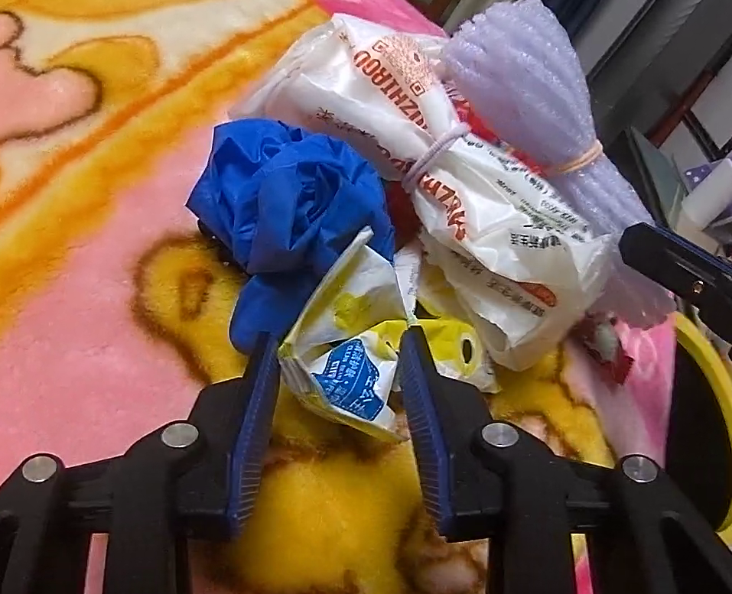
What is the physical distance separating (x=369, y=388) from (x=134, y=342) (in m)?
0.072

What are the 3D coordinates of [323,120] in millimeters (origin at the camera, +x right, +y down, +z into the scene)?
(-14, -61, 154)

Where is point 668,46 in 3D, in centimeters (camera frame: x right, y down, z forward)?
(121.8, -92.2, 136.9)

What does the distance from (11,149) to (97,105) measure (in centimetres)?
4.7

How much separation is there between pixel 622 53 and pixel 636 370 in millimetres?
1847

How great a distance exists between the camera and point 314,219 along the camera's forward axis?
4.64 inches

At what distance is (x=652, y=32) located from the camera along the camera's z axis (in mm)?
1394

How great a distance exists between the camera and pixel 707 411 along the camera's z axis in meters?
0.456

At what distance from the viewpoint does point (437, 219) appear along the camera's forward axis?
0.530 ft

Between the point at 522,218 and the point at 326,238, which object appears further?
the point at 522,218

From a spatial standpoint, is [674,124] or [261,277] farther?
[674,124]

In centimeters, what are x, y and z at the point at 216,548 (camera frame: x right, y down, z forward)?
(-3.9, 7.0, 11.2)

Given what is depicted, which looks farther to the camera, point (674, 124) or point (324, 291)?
point (674, 124)

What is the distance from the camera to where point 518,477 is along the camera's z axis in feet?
0.230

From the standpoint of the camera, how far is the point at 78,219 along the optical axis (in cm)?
14.1

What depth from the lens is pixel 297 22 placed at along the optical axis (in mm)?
299

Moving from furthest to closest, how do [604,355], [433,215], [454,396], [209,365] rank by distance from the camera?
1. [604,355]
2. [433,215]
3. [209,365]
4. [454,396]

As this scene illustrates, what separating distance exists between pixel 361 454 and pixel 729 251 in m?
1.315

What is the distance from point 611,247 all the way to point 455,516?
0.390ft

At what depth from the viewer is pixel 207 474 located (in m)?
0.072

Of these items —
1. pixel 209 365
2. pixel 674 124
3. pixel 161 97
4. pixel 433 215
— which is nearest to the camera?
pixel 209 365

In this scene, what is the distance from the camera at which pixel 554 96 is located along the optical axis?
0.524 feet
